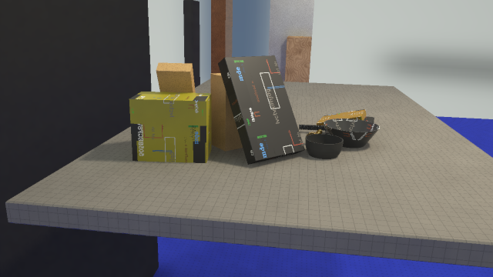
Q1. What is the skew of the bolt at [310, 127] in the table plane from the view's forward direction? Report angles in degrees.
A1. 86 degrees

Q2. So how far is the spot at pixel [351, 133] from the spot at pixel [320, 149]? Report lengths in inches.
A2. 3 in

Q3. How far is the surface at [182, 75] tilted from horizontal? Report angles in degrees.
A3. 60 degrees

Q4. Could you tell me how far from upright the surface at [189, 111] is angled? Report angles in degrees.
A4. 0 degrees

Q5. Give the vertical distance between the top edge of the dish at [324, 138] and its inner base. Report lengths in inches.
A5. 1 in

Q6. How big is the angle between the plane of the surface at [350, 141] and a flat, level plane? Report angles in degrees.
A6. 57 degrees

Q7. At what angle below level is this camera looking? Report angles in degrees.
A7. 16 degrees

